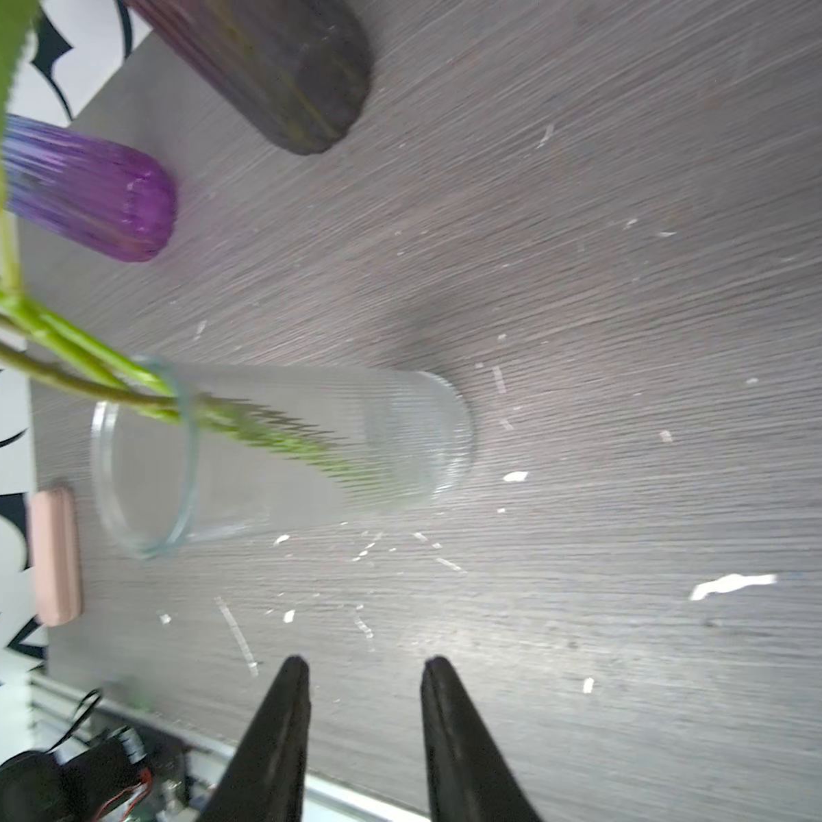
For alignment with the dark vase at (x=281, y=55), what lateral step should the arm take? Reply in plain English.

6.4 cm left, more or less.

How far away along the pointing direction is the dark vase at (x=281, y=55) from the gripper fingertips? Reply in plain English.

28.1 cm.

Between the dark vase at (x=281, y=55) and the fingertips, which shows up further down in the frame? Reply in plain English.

In the frame, the fingertips appear further down.

